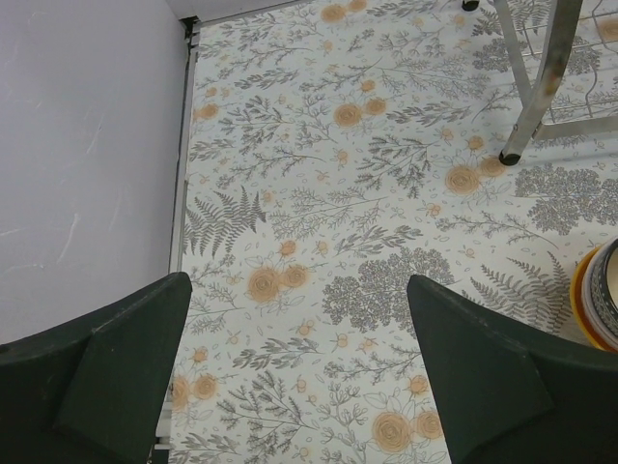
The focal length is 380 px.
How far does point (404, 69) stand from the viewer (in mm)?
543

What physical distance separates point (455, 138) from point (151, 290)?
1.530ft

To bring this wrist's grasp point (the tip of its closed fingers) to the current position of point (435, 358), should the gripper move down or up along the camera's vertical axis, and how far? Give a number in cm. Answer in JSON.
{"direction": "down", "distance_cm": 2.1}

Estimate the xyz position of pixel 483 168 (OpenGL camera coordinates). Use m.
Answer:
(0.225, 0.083, -0.467)

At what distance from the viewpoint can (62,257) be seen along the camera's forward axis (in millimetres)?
382

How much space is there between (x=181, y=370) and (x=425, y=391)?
0.291m

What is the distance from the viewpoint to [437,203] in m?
0.466

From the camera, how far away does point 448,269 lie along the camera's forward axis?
17.21 inches

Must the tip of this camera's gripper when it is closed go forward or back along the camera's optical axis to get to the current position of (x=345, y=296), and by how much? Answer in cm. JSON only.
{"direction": "forward", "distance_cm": 30.5}

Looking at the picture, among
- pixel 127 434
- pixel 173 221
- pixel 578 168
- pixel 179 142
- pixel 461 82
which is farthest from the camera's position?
pixel 179 142

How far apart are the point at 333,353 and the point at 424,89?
1.228ft

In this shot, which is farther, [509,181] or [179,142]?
[179,142]

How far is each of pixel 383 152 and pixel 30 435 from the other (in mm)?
490

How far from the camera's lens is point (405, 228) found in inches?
18.31

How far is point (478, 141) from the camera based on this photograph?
0.480 metres

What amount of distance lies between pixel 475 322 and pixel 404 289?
359mm

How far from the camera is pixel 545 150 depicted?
0.456 meters

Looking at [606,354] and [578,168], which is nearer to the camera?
[606,354]

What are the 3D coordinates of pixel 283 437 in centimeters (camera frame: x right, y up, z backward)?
(-2.0, -22.4, -41.8)

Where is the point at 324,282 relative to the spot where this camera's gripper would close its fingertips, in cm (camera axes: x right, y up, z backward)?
(3.0, -4.0, -31.6)

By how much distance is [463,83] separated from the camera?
51.2 cm

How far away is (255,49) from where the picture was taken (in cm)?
62.3

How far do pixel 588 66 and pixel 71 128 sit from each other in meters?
0.632

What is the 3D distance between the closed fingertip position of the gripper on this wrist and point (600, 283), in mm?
288

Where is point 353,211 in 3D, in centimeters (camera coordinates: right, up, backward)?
(6.7, 3.1, -48.8)

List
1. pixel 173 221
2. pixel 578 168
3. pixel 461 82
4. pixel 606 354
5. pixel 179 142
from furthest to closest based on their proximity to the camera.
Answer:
pixel 179 142 > pixel 173 221 > pixel 461 82 > pixel 578 168 > pixel 606 354

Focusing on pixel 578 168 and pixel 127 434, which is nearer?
pixel 127 434
